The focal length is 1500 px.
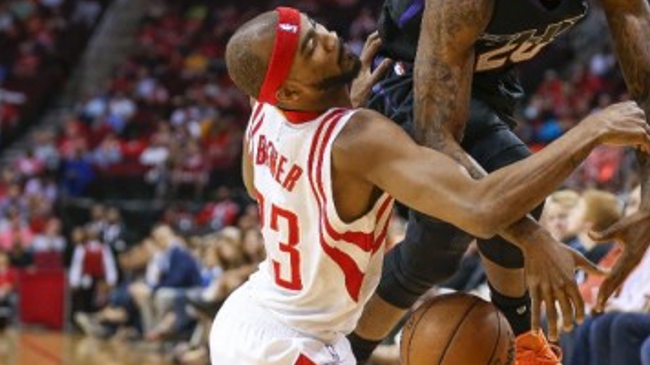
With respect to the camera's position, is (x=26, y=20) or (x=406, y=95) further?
(x=26, y=20)

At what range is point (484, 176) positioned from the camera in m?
4.25

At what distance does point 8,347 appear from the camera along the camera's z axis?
17.2 m

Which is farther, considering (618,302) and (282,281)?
(618,302)

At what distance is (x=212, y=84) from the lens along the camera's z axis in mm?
27599

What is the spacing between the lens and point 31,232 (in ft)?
72.9

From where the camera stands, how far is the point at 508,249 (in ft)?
16.7

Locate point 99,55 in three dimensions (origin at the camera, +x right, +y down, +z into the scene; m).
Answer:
(-4.43, -2.50, 29.84)

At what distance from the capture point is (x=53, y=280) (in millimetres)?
20996

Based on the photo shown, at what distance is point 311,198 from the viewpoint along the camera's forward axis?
4.33 metres

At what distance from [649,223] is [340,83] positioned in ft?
3.33

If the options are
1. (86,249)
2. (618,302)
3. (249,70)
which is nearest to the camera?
(249,70)

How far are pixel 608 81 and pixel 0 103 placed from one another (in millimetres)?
11138

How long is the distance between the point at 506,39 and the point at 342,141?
863mm

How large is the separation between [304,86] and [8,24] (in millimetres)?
26435

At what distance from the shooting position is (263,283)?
4525 millimetres

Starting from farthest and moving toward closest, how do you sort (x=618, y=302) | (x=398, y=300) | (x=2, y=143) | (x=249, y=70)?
(x=2, y=143) → (x=618, y=302) → (x=398, y=300) → (x=249, y=70)

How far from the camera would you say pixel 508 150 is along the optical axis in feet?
16.2

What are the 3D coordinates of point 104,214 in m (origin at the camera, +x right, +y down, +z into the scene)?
(-3.03, 0.44, 20.96)

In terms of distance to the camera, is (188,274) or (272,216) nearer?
(272,216)

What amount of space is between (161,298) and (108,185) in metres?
6.02

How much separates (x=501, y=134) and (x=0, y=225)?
1865cm

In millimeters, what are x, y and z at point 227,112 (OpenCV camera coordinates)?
(-1646, -1188, 25485)
